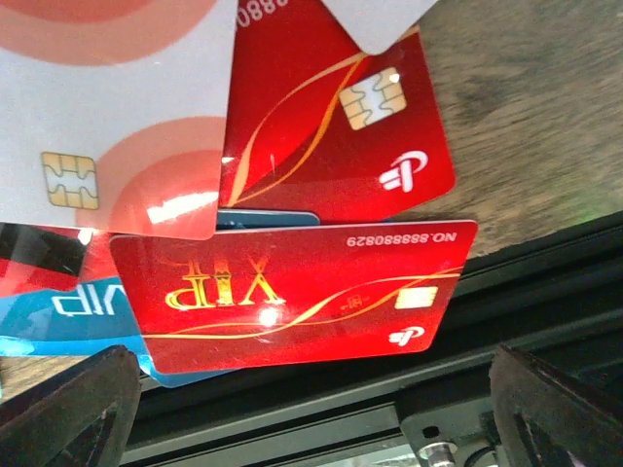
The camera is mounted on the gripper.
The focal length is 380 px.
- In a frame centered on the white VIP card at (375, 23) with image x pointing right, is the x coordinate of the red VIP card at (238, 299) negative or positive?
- Negative
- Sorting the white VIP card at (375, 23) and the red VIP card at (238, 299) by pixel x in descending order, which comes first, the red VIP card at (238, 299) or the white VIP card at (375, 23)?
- The white VIP card
